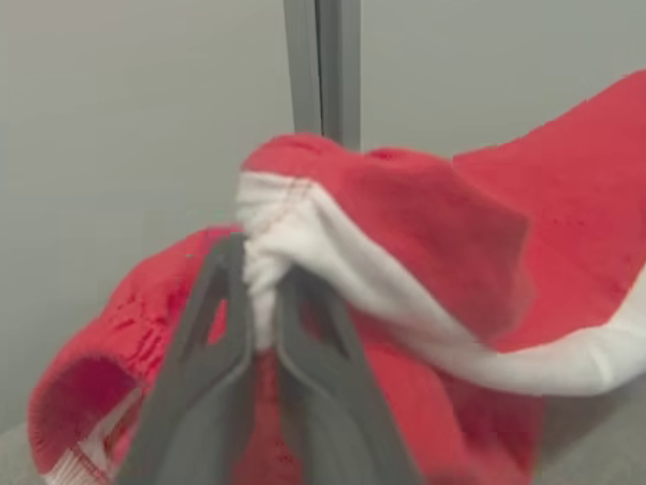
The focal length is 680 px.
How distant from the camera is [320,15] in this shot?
48.9 centimetres

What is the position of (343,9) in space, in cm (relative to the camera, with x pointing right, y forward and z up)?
(1.3, 47.9, 16.5)

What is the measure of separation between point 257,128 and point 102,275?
6.25 inches

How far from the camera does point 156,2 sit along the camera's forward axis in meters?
0.421

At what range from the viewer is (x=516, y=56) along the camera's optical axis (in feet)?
2.029

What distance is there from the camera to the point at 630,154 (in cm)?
21.9

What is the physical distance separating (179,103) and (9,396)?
246mm

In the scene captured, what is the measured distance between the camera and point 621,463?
0.663ft

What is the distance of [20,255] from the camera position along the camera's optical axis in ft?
1.459

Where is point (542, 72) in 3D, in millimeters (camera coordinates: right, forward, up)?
(205, 653, 160)

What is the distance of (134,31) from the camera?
0.423 meters

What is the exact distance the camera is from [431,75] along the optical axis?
1.872 feet

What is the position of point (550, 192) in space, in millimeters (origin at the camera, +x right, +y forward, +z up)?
(65, 202, 14)

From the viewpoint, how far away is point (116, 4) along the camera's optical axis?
409 mm
